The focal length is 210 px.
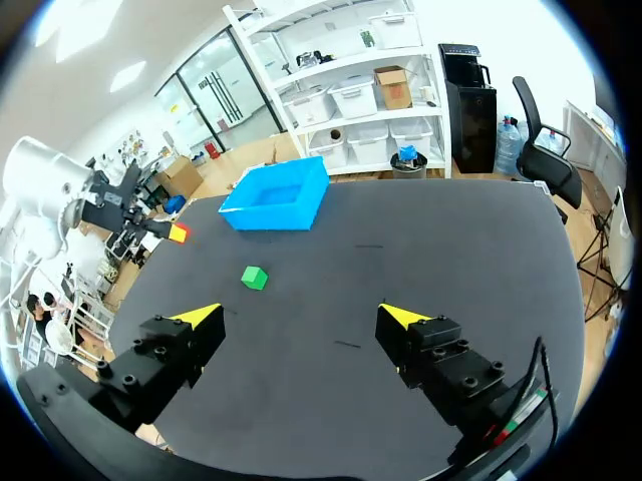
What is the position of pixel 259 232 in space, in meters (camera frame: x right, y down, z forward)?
(-0.112, -0.002, 0.470)

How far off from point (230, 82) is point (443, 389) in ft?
13.732

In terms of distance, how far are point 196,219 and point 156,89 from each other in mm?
4879

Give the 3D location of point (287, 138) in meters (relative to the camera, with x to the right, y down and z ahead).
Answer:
(-0.318, -1.409, 2.914)

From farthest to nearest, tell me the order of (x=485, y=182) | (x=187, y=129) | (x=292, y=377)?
(x=187, y=129) → (x=485, y=182) → (x=292, y=377)

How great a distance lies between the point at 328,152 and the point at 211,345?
1.629 metres

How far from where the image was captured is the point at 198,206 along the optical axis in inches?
29.11

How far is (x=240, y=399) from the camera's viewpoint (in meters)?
0.229

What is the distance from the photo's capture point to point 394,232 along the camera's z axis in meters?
0.334

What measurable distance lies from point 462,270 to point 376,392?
7.89 inches

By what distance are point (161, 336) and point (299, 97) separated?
1.542 meters

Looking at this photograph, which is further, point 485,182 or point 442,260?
point 485,182

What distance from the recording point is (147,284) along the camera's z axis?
1.726ft

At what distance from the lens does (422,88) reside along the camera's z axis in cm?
100.9

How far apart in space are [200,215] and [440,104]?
1420 millimetres

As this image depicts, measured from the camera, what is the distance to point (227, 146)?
3971 mm

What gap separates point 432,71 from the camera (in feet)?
3.293

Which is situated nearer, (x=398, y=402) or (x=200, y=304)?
(x=398, y=402)

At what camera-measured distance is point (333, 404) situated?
0.193m

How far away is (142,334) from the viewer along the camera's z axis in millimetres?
61

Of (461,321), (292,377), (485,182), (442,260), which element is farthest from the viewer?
(485,182)

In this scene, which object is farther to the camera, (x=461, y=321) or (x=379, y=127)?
(x=379, y=127)

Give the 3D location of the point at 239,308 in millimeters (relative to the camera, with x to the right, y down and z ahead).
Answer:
(-125, 133, 350)
